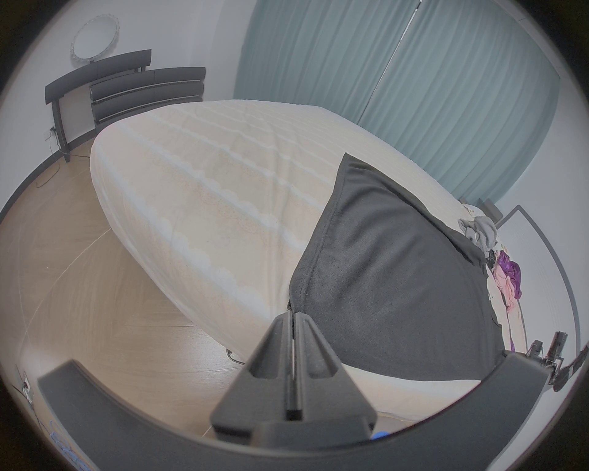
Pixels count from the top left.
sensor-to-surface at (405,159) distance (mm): 839
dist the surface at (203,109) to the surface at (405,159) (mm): 1108
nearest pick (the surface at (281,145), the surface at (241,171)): surface at (241,171)
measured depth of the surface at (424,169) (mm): 1212
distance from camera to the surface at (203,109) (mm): 333
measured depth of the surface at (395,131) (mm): 1150
